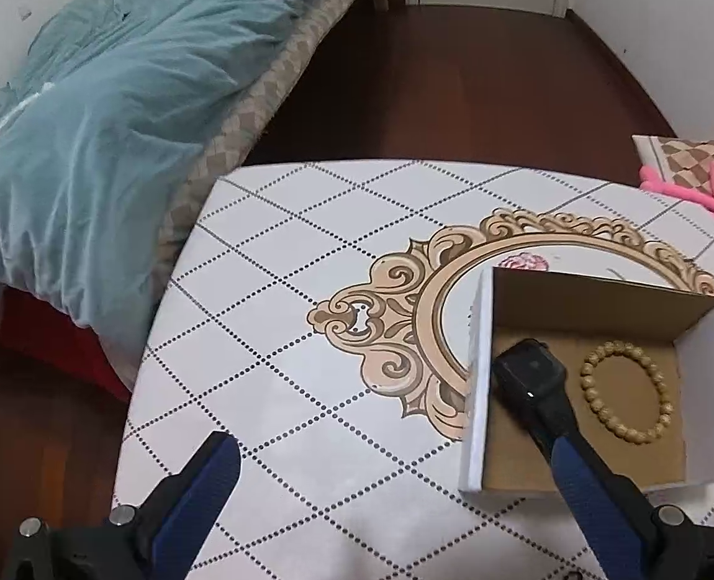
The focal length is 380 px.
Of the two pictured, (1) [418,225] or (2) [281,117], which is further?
(2) [281,117]

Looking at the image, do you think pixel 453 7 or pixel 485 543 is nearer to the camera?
pixel 485 543

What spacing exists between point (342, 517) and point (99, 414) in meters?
0.837

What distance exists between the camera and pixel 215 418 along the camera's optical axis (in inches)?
10.00

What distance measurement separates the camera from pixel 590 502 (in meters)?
0.070

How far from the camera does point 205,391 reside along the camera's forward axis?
0.266m

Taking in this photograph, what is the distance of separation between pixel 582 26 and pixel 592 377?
7.270 ft

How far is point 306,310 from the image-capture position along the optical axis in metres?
0.288

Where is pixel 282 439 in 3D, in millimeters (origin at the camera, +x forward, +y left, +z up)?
(240, 52, -99)

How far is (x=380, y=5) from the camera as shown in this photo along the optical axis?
5.586 ft

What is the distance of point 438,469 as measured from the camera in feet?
0.709

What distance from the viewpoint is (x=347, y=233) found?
320 mm

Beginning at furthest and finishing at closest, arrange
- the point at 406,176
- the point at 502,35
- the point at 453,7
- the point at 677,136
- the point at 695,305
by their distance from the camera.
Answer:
the point at 453,7 → the point at 502,35 → the point at 677,136 → the point at 406,176 → the point at 695,305

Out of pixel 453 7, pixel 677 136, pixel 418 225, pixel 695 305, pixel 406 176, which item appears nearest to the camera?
pixel 695 305

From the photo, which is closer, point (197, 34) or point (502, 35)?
point (197, 34)

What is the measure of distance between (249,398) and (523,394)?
0.184m

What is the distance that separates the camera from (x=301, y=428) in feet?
0.797

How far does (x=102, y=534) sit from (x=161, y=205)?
338 mm

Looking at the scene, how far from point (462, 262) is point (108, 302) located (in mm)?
295

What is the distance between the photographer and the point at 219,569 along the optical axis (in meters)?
0.196

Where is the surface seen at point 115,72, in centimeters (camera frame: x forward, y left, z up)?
(28.7, 25.3, 22.8)

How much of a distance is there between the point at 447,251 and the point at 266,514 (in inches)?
9.35

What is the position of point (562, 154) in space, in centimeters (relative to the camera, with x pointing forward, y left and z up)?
(96.8, -59.7, 42.0)
